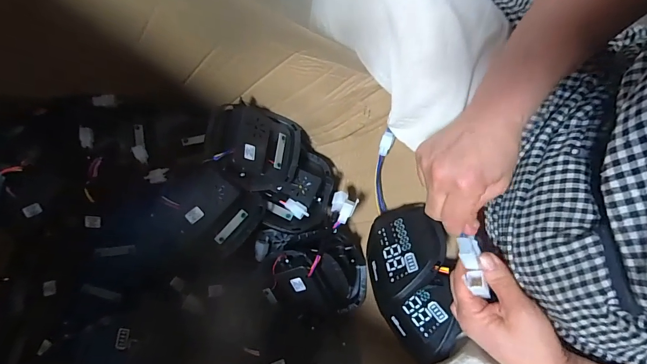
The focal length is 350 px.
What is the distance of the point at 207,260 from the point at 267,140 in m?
0.19

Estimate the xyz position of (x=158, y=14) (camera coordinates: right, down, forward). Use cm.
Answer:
(-17.5, -17.8, 37.1)

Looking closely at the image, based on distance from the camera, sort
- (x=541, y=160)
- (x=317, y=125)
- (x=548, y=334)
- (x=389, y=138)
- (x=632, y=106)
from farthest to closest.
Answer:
(x=317, y=125) > (x=389, y=138) > (x=541, y=160) > (x=548, y=334) > (x=632, y=106)

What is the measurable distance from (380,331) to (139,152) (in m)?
0.44

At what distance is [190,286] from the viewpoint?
483 millimetres

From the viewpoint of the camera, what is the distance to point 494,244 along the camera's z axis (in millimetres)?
359

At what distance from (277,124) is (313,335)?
0.31 m

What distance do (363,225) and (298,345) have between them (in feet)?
0.65

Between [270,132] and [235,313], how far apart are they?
0.26 m

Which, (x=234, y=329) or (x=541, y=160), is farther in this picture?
(x=234, y=329)

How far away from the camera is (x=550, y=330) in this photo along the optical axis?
294mm

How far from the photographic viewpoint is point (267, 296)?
0.49 metres

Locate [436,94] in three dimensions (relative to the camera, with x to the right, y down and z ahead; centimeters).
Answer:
(12.2, -9.5, 37.9)

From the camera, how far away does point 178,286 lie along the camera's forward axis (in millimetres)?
514

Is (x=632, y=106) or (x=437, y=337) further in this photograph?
(x=437, y=337)

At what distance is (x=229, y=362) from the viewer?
0.46 metres

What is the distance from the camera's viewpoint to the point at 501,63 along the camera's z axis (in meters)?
0.31

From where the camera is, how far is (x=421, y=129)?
412 millimetres

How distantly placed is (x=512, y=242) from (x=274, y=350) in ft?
1.09

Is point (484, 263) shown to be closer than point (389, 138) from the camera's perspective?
Yes

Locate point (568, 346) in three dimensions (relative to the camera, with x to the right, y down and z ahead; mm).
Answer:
(220, 148, 313)

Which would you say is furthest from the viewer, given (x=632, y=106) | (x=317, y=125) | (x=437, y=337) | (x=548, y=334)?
(x=317, y=125)

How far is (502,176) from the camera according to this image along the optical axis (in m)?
0.30
